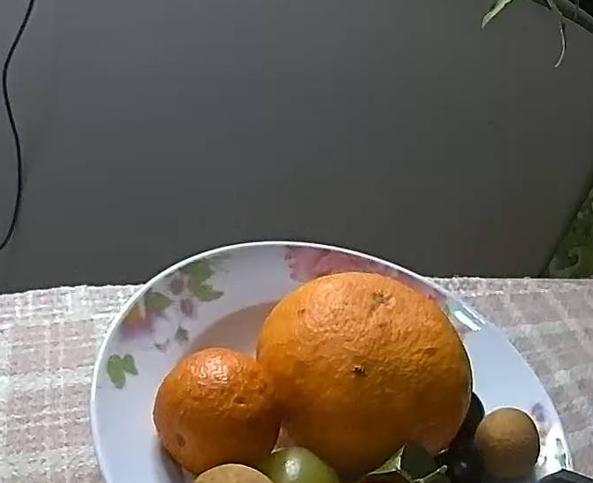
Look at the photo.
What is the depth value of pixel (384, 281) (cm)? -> 18.5
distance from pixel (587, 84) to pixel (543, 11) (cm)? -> 15.1
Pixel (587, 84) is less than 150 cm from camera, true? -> yes
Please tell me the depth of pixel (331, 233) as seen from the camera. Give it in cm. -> 66.4
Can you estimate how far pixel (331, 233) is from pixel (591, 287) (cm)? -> 34.2
